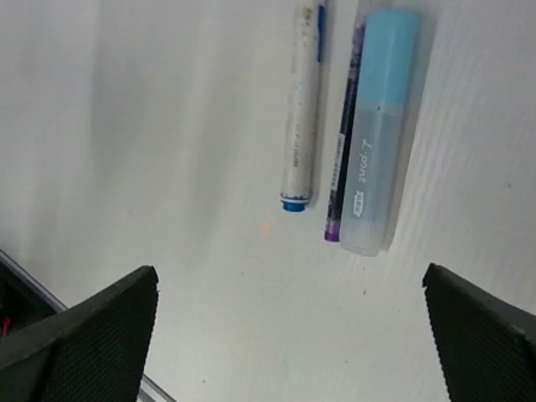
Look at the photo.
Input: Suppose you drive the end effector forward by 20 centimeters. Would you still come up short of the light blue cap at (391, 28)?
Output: No.
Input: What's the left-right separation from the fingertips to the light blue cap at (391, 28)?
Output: Right 4.6 centimeters.
